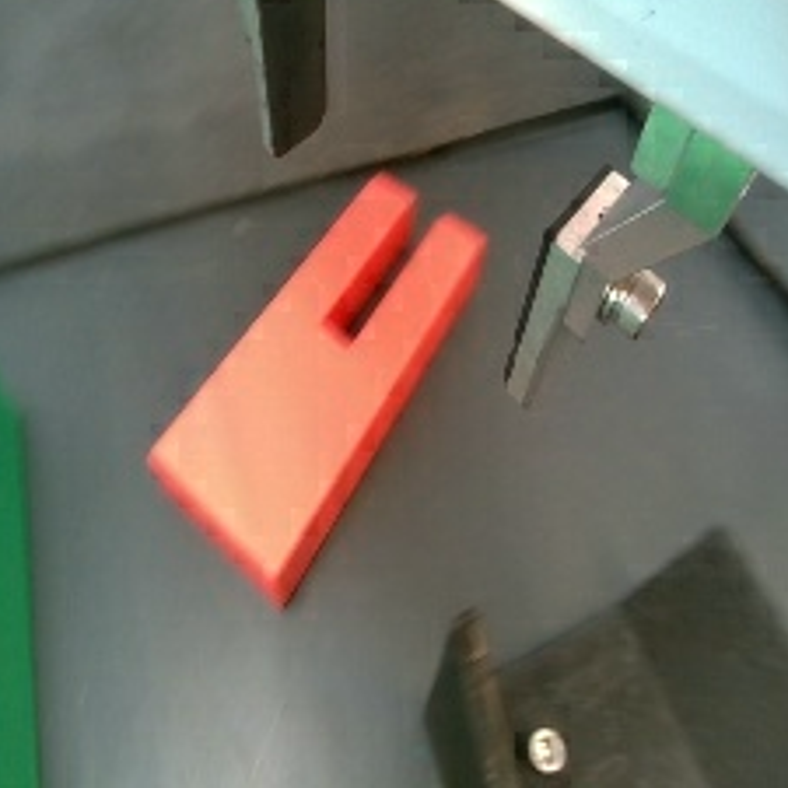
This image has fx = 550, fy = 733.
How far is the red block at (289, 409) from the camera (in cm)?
21.9
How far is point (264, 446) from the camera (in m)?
0.204
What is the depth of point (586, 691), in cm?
18.1
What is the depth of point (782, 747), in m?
0.157
